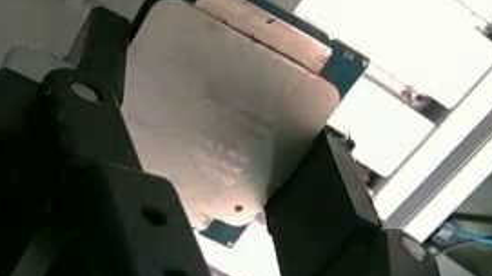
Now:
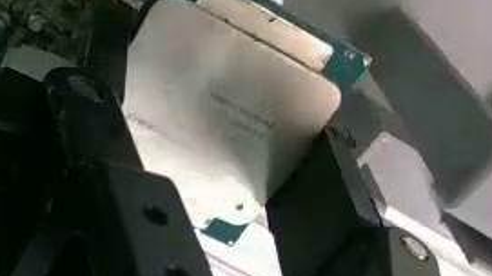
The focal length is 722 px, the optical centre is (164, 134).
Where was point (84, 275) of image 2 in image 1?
on the gripper
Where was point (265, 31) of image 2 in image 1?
moved
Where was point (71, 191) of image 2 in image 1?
on the gripper
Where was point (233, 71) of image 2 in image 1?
moved
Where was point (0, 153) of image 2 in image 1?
on the gripper
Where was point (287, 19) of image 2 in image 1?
moved
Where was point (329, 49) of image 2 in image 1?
moved
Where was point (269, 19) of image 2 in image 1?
moved
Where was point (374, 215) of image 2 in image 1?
on the gripper
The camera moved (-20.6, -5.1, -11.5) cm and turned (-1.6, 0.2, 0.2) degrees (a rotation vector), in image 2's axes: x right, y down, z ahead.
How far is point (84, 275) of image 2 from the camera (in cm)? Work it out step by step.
Same point in image 1: it moves with the camera, so can't triangulate
Depth by eye ≈ 8.9 cm
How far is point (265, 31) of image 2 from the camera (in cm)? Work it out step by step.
Same point in image 1: it moved, so can't triangulate
Depth by eye ≈ 13.9 cm
